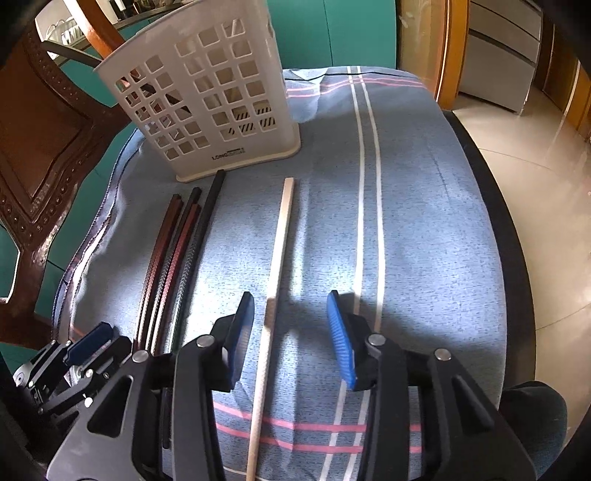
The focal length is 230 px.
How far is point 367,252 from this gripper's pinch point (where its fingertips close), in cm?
5.5

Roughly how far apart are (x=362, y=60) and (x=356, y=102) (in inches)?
54.30

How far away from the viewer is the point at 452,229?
12.3 centimetres

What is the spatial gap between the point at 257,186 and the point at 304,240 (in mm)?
69

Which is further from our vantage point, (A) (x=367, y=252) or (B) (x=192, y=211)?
(B) (x=192, y=211)

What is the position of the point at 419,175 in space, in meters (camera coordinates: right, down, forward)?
(0.099, -0.051, 0.152)

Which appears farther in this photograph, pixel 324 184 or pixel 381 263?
pixel 324 184

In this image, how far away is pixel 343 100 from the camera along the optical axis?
21.3 cm

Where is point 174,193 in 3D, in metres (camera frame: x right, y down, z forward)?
(-0.120, -0.048, 0.208)

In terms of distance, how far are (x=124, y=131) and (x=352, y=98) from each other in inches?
12.12

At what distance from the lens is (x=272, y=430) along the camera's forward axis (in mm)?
96

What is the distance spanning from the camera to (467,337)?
8.9 centimetres

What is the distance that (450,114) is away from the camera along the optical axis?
0.86 meters

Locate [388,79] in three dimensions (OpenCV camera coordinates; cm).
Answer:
(12.2, -20.5, 21.7)

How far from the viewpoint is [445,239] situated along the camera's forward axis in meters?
0.12

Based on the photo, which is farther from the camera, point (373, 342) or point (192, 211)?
point (192, 211)

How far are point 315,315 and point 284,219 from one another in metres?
0.07

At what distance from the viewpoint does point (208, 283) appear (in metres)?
0.15

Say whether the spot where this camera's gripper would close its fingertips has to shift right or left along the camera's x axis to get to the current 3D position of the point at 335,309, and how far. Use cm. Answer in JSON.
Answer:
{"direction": "right", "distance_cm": 1.9}

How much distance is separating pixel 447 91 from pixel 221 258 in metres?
1.30

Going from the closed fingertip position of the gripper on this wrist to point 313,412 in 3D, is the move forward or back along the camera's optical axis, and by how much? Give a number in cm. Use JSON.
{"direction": "back", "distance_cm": 3.0}

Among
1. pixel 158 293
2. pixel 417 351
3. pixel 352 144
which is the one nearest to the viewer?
pixel 417 351

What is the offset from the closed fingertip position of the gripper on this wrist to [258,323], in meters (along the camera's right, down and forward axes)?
(-0.022, 0.014, 0.002)

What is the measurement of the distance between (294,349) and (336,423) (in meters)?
0.05

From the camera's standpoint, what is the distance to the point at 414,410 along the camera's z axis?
0.09 m

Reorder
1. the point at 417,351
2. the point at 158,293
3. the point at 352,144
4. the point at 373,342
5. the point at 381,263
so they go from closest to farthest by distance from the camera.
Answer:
1. the point at 373,342
2. the point at 417,351
3. the point at 381,263
4. the point at 158,293
5. the point at 352,144

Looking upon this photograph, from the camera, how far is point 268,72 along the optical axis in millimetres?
129
